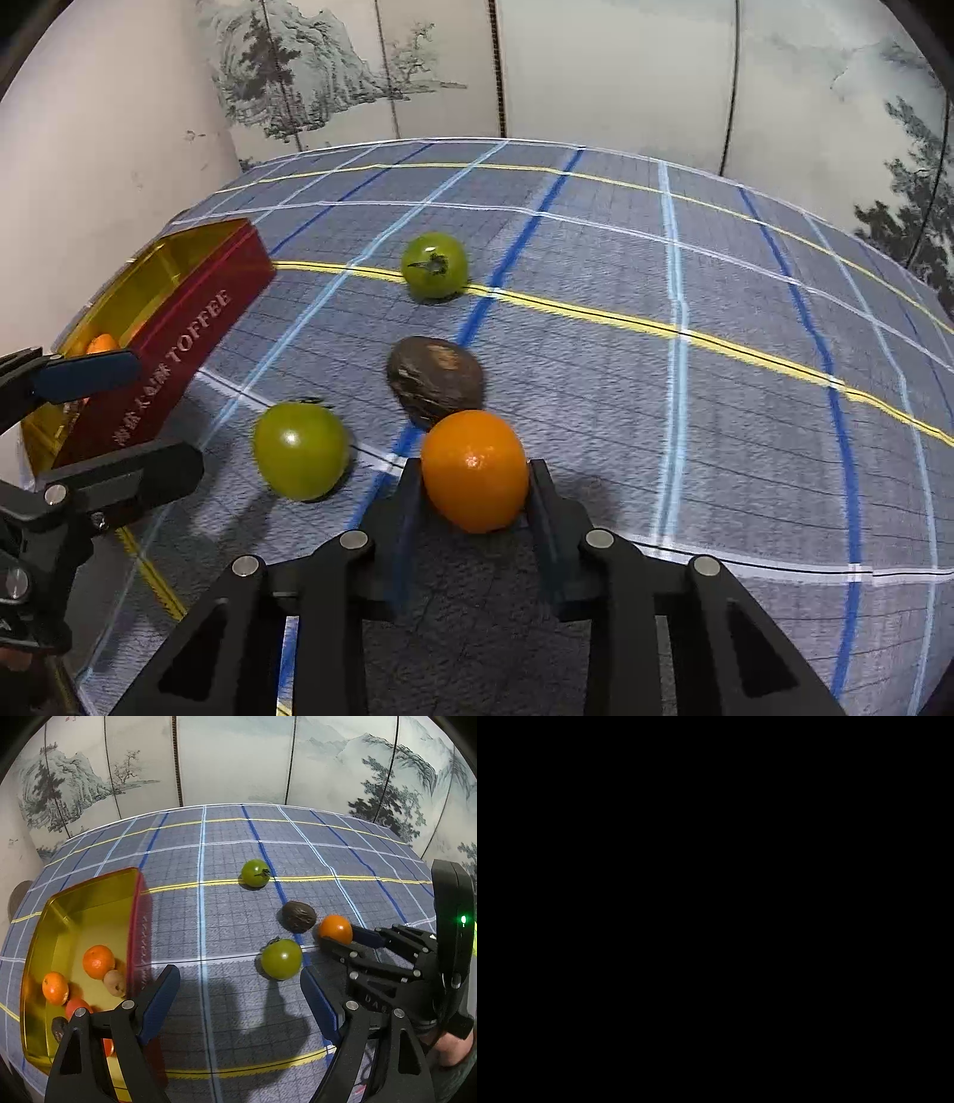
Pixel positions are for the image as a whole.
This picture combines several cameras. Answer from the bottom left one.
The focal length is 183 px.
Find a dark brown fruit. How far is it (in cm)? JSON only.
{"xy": [299, 916], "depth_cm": 17.6}
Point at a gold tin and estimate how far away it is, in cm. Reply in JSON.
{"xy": [89, 883], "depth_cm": 18.0}
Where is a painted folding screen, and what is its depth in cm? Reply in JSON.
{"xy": [239, 761], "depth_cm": 56.7}
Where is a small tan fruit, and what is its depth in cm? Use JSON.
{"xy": [115, 982], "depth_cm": 13.2}
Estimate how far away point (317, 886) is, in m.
0.246
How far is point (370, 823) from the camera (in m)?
0.496
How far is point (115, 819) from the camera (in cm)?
83.5
